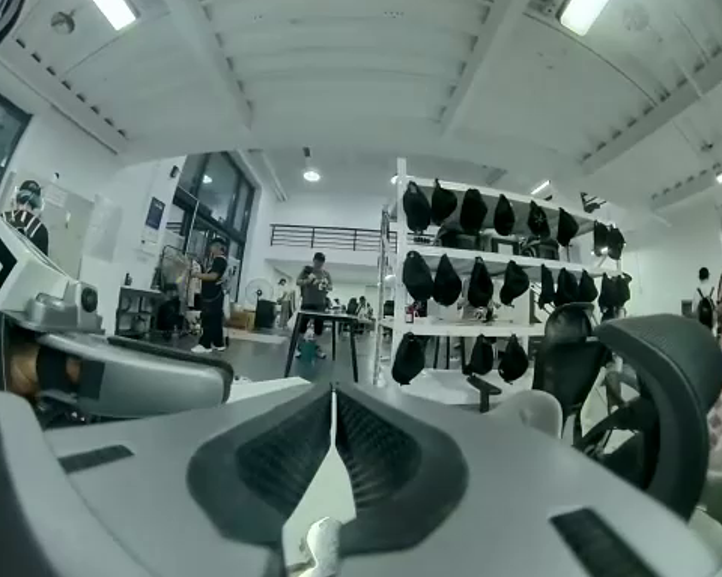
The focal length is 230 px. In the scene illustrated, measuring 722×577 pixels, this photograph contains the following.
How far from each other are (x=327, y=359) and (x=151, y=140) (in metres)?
3.88

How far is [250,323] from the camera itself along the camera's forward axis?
530.4 cm

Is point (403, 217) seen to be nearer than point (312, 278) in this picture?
Yes

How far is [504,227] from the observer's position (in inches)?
49.25

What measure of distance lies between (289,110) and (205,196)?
3556 mm

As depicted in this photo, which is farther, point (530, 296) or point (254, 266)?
point (254, 266)

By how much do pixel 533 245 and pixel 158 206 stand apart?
463.0 cm

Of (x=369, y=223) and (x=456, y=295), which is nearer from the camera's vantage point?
(x=456, y=295)

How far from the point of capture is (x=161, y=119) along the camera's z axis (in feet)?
5.04

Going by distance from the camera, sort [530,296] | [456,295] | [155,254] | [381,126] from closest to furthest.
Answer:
[456,295]
[381,126]
[155,254]
[530,296]

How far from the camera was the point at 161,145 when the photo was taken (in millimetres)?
1769

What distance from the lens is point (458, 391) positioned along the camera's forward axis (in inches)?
48.33

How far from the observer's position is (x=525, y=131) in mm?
1827

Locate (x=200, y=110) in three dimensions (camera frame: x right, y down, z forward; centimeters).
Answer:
(-159.2, -180.7, 155.9)

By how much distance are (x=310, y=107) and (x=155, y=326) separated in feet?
12.48

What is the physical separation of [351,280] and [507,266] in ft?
16.47

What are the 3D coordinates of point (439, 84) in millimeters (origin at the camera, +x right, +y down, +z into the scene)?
(724, -1693, 1469)

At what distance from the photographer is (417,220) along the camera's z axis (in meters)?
1.21

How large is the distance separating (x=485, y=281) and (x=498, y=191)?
63.5 cm

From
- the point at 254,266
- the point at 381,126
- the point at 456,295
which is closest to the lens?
the point at 456,295

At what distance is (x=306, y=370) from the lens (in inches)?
111.40

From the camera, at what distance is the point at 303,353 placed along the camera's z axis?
3.23 m

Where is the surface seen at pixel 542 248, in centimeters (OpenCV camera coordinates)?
(133.5, -26.4, 144.6)
